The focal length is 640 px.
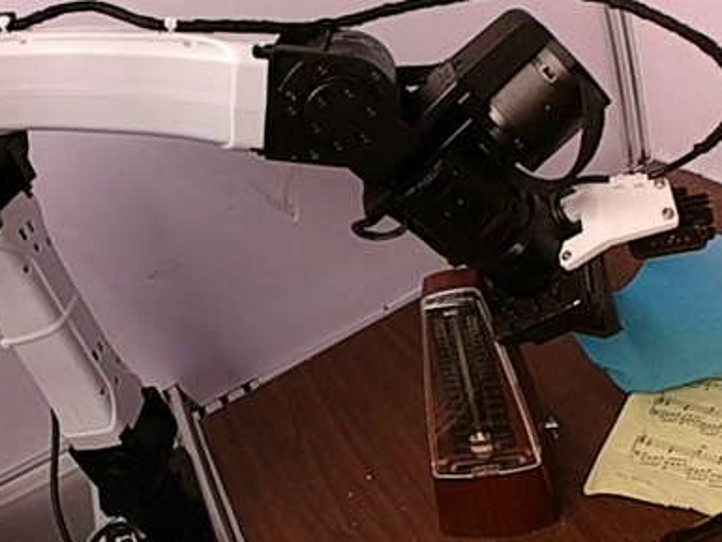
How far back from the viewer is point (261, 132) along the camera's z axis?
303mm

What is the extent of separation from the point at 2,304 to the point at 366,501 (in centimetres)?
32.8

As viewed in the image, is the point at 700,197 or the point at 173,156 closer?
the point at 700,197

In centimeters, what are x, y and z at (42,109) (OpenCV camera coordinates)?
(-16.9, -8.8, 30.3)

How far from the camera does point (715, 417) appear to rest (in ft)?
1.517

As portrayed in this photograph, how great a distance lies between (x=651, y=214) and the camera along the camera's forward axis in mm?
332

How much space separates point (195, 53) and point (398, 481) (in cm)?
38.5

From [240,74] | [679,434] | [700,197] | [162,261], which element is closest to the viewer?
[240,74]

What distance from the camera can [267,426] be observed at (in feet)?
2.061

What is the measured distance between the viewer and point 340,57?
0.286 metres

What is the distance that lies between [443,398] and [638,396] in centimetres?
21.3

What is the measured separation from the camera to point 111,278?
65.3 centimetres

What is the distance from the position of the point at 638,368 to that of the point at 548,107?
0.322m

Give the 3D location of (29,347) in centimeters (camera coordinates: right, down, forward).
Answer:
(-23.0, 5.2, 39.7)

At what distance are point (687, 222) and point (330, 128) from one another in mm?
206

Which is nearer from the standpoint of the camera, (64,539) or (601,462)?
(601,462)

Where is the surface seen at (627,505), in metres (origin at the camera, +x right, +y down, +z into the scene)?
(0.203, 0.173, 0.429)

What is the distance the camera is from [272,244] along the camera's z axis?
71.9 centimetres

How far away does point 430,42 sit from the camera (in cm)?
69.7

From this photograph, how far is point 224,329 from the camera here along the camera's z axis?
73.0 cm

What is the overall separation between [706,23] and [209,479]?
76.4 centimetres

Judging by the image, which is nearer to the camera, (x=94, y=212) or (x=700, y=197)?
(x=700, y=197)

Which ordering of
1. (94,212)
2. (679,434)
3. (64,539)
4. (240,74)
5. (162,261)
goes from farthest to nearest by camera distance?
(162,261) > (94,212) > (64,539) > (679,434) > (240,74)
